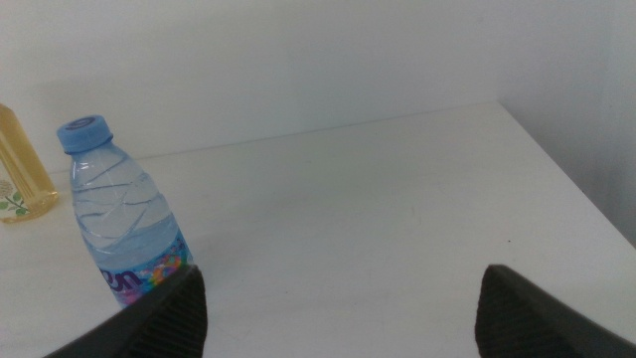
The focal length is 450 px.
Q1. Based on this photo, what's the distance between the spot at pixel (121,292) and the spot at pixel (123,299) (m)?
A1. I'd say 0.008 m.

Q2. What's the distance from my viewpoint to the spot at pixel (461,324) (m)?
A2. Around 0.316 m.

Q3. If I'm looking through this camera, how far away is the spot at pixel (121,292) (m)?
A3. Depth: 0.349 m.

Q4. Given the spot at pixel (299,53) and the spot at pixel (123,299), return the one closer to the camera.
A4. The spot at pixel (123,299) is in front.

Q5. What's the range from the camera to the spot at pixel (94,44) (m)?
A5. The depth is 0.589 m.

